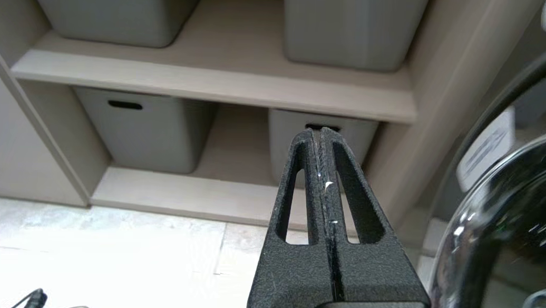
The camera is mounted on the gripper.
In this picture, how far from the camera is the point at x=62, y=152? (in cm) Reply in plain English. The distance between the camera and the point at x=62, y=152 comes out to 77.0 centimeters.
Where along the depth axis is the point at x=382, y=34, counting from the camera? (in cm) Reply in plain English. From the viewpoint of this photo, the point at x=382, y=34 is 59.3 centimeters away.
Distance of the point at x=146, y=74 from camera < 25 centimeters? no
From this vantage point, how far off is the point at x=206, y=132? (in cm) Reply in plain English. The distance from the camera to the point at x=206, y=132 is 101.9 centimeters.
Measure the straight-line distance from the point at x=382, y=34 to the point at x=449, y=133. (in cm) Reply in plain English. Straight-line distance, the point at x=382, y=34 to the point at x=449, y=133: 20.9 centimeters.
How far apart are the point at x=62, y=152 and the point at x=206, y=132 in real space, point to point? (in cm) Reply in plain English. Measured in 3D, the distance from the point at x=62, y=152 to the point at x=206, y=132 is 37.0 centimeters.
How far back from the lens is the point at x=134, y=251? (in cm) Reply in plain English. The camera is separated from the point at x=134, y=251 by 86.0 centimeters.
